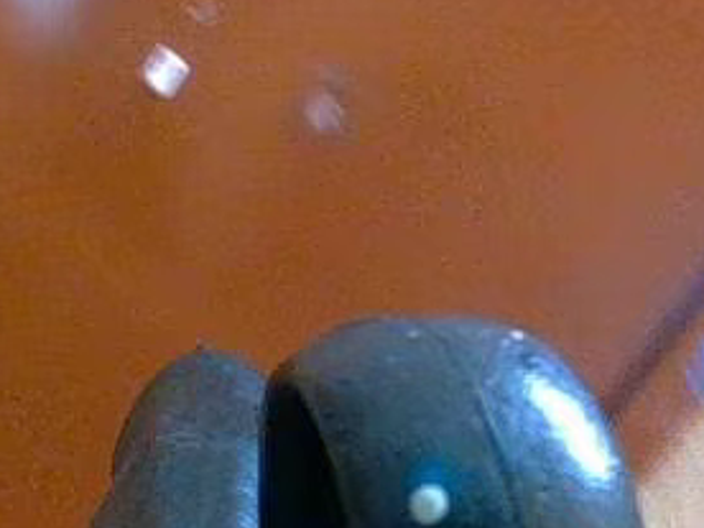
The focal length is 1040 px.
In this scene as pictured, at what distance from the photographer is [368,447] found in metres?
0.06

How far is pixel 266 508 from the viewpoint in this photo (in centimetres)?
6.3

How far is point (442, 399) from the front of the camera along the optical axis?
6.0 centimetres

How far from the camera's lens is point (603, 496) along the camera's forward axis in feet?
0.20

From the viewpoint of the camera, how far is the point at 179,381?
8.2cm
